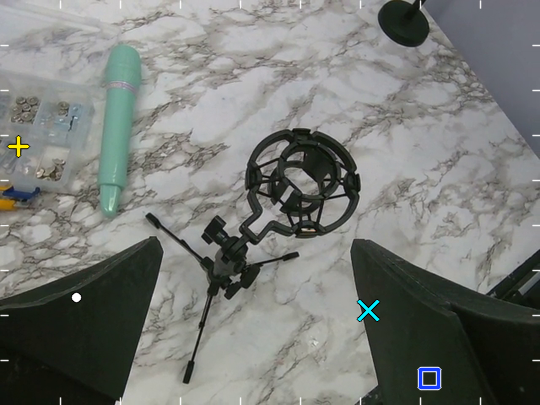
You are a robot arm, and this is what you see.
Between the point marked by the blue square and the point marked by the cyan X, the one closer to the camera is the point marked by the blue square.
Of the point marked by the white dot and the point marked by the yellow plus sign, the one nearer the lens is the point marked by the white dot.
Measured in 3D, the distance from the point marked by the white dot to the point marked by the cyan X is 10 cm.
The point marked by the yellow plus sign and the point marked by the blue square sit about 48 cm from each other.
